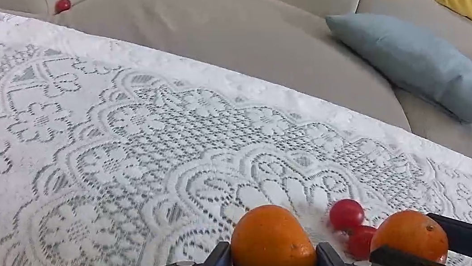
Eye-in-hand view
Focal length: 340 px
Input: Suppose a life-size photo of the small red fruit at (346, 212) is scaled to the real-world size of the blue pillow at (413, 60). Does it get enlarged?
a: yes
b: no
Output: a: yes
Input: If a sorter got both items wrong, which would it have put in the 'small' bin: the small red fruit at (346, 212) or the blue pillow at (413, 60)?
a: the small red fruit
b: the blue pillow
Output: b: the blue pillow
